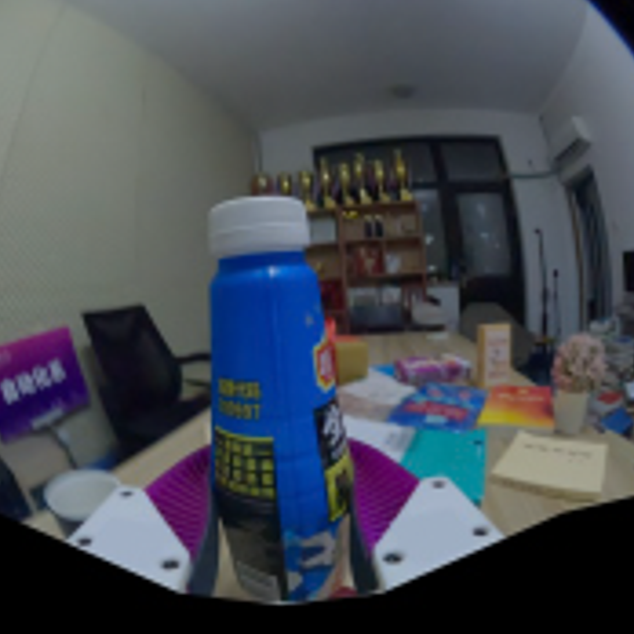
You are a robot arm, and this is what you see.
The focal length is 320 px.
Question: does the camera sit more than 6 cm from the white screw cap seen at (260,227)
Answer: yep

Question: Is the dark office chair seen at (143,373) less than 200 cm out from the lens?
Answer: yep

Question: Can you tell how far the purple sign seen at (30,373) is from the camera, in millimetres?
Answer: Its depth is about 999 mm.

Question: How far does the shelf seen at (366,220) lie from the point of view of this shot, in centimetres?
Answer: It's roughly 324.1 cm from the lens.

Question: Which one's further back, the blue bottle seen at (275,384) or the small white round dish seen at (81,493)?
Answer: Farther: the small white round dish

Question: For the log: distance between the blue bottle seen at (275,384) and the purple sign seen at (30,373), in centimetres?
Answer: Roughly 159.9 cm.

